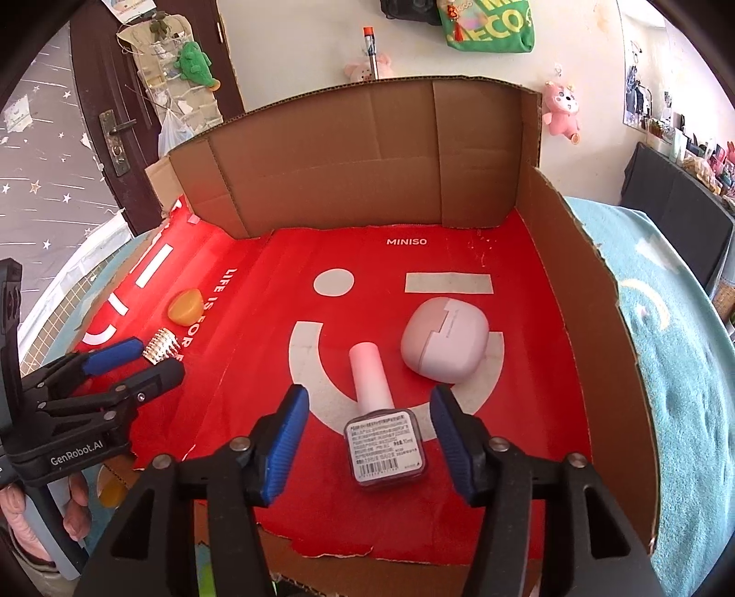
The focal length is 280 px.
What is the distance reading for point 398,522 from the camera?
104 millimetres

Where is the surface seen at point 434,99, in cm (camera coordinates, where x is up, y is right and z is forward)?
(16.2, 4.9, 15.8)

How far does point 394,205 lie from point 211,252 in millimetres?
201

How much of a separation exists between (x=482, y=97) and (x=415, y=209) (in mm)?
118

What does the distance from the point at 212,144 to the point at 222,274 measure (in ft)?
0.444

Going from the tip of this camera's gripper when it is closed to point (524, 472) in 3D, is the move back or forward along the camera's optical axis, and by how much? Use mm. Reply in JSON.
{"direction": "back", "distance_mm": 69}

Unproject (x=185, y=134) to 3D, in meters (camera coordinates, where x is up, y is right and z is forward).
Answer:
(0.650, -0.641, 0.673)

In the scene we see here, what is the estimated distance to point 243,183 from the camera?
24.0 centimetres

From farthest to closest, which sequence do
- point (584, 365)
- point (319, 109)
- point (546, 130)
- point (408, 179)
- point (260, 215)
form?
point (546, 130) > point (260, 215) > point (408, 179) > point (319, 109) > point (584, 365)

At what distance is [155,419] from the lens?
0.503 feet

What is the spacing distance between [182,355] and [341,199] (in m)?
0.195

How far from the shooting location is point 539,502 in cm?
9.2

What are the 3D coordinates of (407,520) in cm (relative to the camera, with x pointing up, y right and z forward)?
(-9.2, 1.8, 10.4)

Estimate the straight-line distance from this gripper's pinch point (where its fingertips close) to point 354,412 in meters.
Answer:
0.023

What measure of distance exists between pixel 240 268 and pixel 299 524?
22.8cm

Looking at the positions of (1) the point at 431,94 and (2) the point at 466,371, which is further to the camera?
(1) the point at 431,94

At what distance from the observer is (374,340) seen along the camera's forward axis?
0.579ft

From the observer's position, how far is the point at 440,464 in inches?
4.74

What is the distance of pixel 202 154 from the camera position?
0.701ft

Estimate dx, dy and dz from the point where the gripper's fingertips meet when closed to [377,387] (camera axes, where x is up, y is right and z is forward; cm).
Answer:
(0.4, 0.3, 0.4)

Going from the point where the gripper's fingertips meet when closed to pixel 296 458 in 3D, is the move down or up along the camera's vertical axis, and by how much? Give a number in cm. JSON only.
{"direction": "down", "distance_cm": 3.7}

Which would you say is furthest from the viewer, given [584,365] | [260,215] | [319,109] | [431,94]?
[260,215]

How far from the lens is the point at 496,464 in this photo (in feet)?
0.221

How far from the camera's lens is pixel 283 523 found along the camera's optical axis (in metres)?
0.105

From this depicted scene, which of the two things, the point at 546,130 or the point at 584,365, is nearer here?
the point at 584,365

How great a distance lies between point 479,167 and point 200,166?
272 mm
